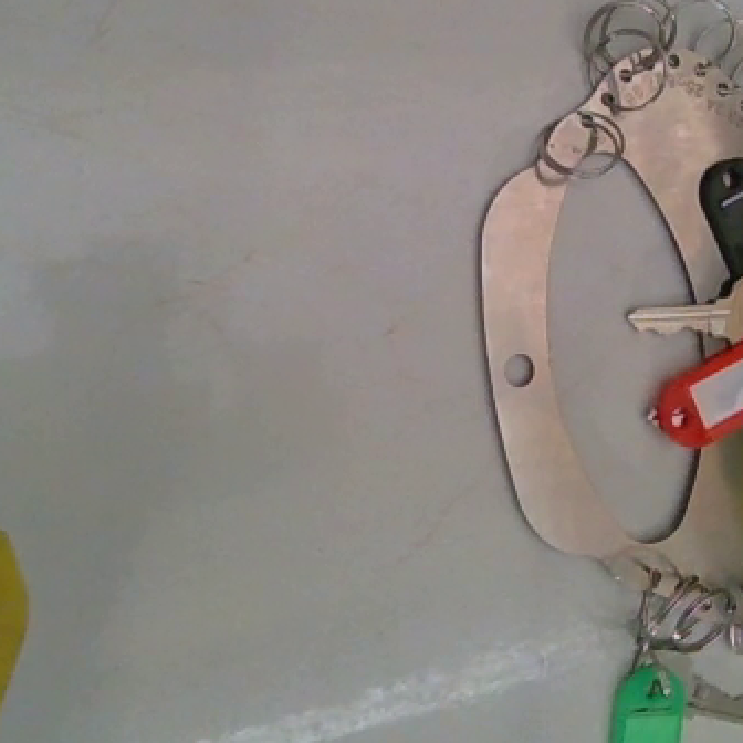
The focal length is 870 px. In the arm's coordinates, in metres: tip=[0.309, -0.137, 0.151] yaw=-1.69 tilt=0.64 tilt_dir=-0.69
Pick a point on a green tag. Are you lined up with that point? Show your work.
Green tag: pixel (640, 728)
Spot straight below the gripper: (257, 427)
Offset right in the image: about 0.110 m
Offset up in the image: about -0.093 m
Image right, in the arm's axes = (cos(yaw), sin(yaw)) = (cos(-1.69), sin(-1.69)) = (-0.119, -0.993)
Image up, in the arm's axes = (-sin(yaw), cos(yaw)) = (0.993, -0.119)
Move = offset right * image right + offset up * image up = 0.110 * (-0.119, -0.993) + (-0.093) * (0.993, -0.119) = (-0.105, -0.098) m
New position = tip + move = (0.309, -0.137) + (-0.105, -0.098) = (0.204, -0.235) m
Distance to move = sqrt((-0.105)^2 + (-0.098)^2) = 0.144 m
Lined up (within 0.02 m)? 0.144 >= 0.02, so no
